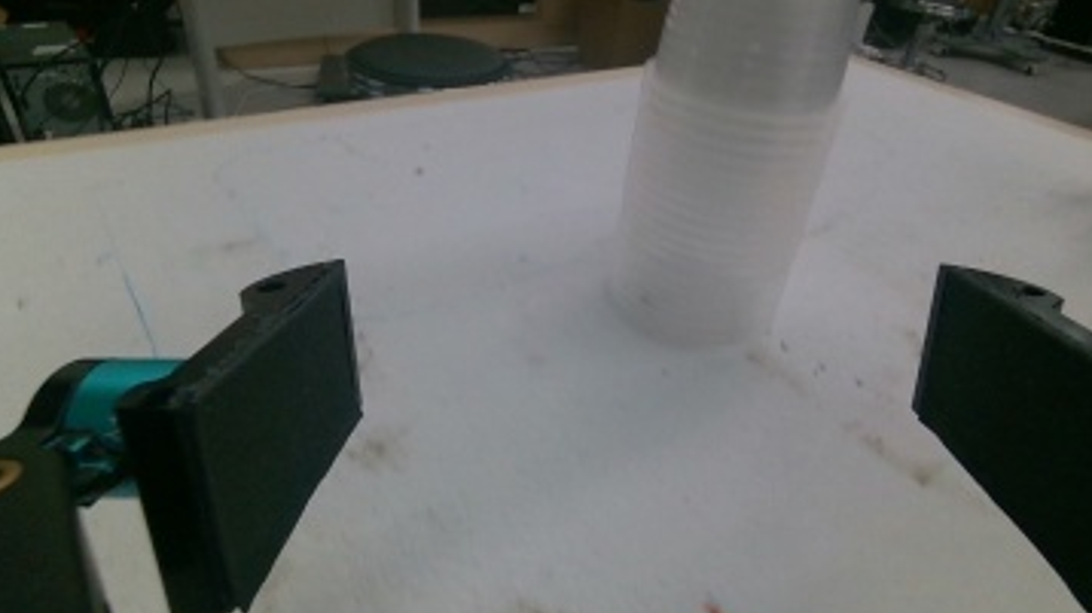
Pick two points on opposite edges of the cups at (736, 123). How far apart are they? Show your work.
Actual size ≈ 6.8 cm
Edge pixels: (637, 104), (832, 143)
Size in the image = √((832 - 637)² + (143 - 104)²) = 199 px
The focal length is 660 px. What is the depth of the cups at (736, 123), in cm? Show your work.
Depth = focal length · actual size / size in the image = 660 · 6.8 / 199 = 22.6 cm
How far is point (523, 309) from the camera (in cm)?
26.6
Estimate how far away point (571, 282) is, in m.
0.286
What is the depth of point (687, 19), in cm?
21.0
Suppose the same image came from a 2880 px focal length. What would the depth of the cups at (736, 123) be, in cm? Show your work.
Depth = focal length · actual size / size in the image = 2880 · 6.8 / 199 = 98.4 cm
